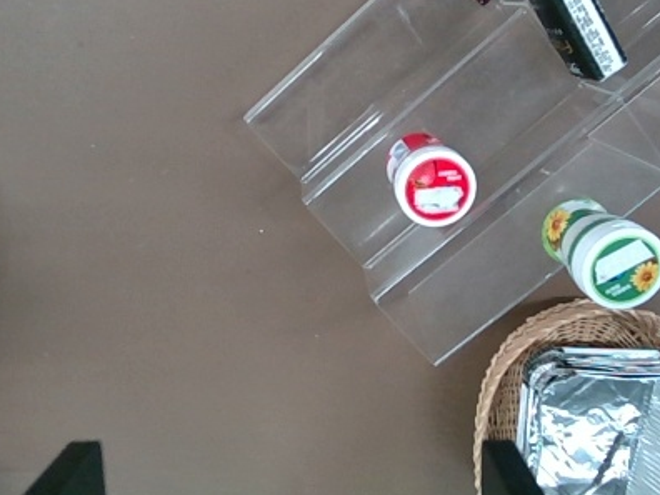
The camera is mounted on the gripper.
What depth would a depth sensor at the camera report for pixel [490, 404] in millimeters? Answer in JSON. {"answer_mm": 639}
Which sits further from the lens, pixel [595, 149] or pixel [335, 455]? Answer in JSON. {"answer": "pixel [335, 455]"}
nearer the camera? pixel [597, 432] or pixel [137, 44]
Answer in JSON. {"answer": "pixel [137, 44]"}
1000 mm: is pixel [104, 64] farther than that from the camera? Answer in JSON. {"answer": false}
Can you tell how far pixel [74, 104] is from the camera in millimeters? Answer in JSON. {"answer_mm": 571}
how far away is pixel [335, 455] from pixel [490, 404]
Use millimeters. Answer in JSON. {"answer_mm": 173}
